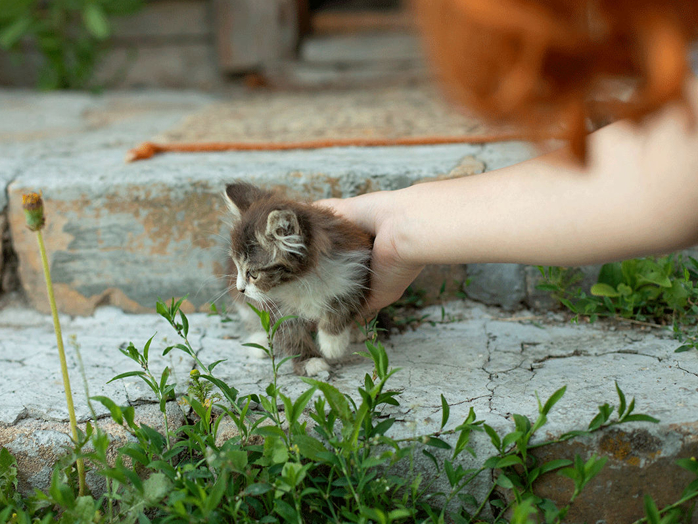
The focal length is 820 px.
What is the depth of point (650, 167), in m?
0.536
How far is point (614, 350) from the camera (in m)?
0.742
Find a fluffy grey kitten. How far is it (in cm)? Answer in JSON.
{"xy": [299, 272], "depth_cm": 72.8}
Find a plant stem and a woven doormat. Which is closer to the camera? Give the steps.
Plant stem: pixel (62, 355), depth ~ 58.9 cm
Woven doormat: pixel (325, 121), depth ~ 110.2 cm
Compare the depths: 58.9 < 110.2
Closer: plant stem
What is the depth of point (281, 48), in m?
1.439
